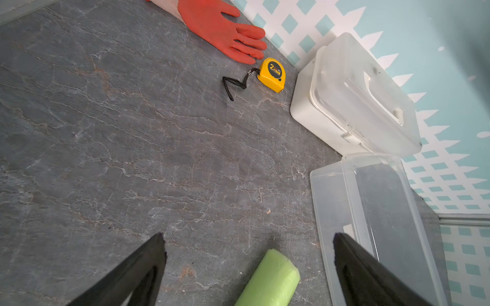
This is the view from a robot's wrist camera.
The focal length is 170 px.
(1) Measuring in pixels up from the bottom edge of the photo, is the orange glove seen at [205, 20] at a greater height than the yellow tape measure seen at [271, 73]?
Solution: yes
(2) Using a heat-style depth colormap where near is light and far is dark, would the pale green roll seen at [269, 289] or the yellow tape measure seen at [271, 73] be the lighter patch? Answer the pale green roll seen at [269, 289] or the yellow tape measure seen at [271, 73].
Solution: the pale green roll
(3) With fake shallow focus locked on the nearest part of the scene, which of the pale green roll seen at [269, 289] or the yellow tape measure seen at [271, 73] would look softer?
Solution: the yellow tape measure
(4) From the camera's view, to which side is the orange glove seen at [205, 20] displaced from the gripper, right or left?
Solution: left
